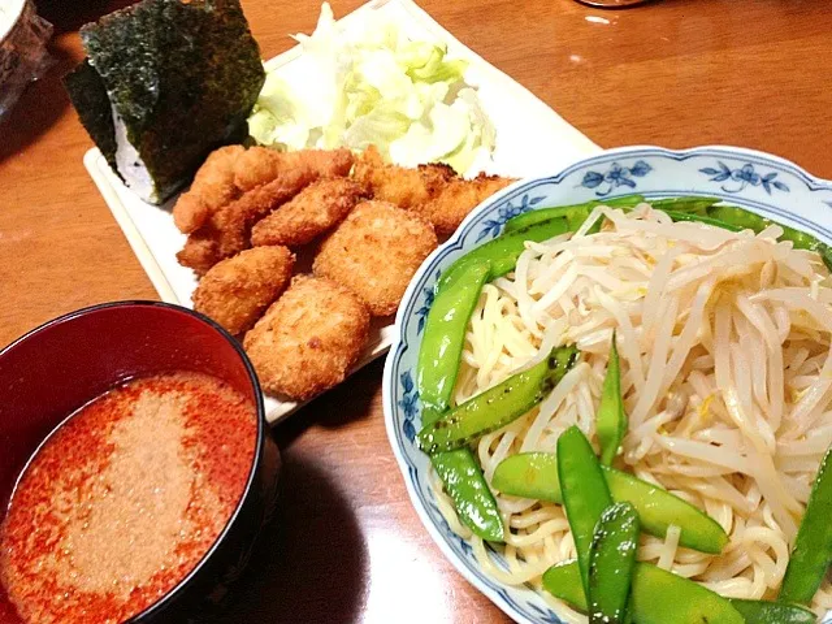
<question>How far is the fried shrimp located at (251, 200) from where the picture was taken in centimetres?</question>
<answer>The range from the camera to the fried shrimp located at (251, 200) is 43.5 centimetres.</answer>
